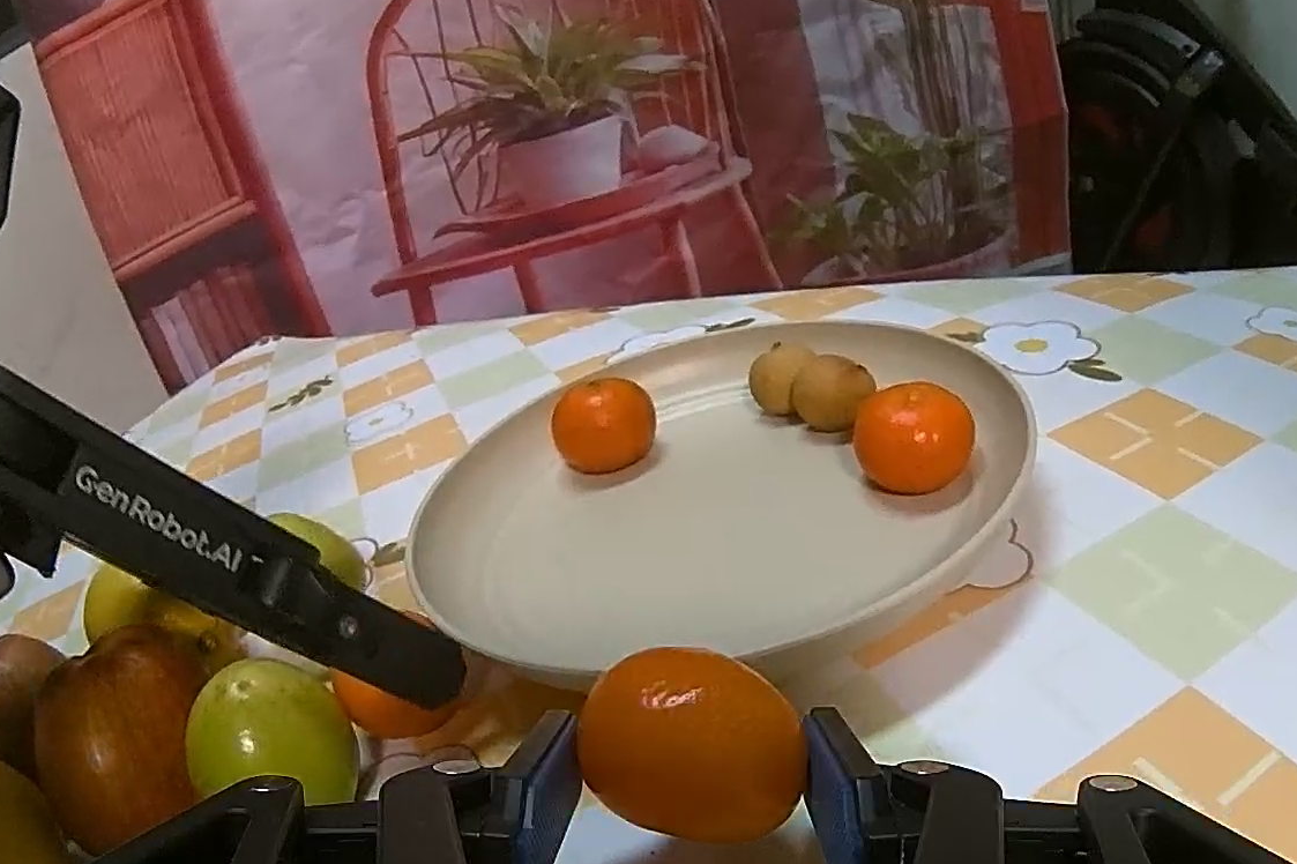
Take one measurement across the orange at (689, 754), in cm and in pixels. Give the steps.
Physical size ≈ 2.9 cm
Opposite edges: (670, 834), (715, 654)
Size in pixels = √((715 − 670)² + (834 − 654)²) = 186 px
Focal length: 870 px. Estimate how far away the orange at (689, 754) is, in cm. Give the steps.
Depth = focal length × physical size ÷ size in pixels = 870 × 2.9 ÷ 186 = 13.6 cm
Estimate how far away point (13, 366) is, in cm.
99.2
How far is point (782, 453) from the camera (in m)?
0.297
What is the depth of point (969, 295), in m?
0.398
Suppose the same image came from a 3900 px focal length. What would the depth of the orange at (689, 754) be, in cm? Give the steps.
Depth = focal length × physical size ÷ size in pixels = 3900 × 2.9 ÷ 186 = 60.8 cm
